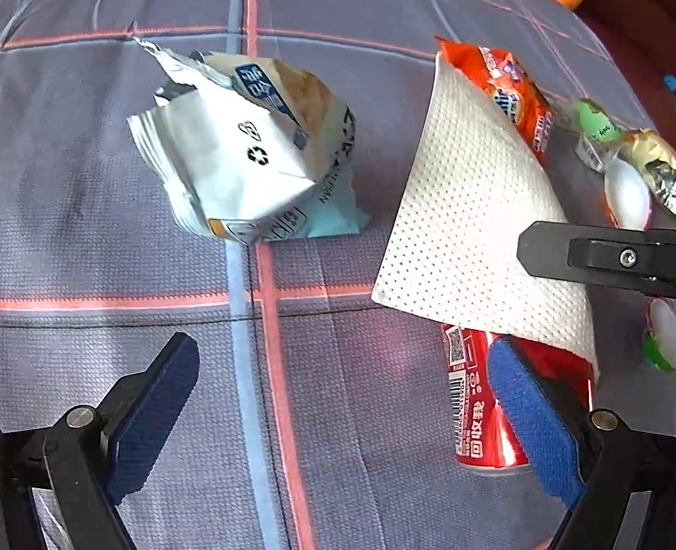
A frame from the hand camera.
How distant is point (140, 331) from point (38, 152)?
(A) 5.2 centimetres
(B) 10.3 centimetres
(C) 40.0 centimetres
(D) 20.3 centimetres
B

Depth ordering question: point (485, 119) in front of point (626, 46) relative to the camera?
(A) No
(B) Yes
B

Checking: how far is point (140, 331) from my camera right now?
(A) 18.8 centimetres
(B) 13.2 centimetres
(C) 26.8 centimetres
B

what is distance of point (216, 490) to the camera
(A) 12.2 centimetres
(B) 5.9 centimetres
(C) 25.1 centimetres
A

